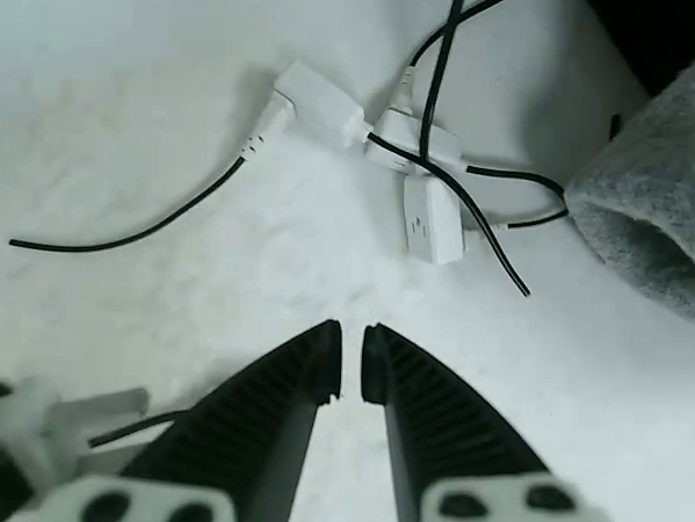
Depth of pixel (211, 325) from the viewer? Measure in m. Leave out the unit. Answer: 0.281
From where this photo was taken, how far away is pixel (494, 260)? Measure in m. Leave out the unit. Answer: 0.321
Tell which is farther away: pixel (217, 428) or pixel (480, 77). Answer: pixel (480, 77)
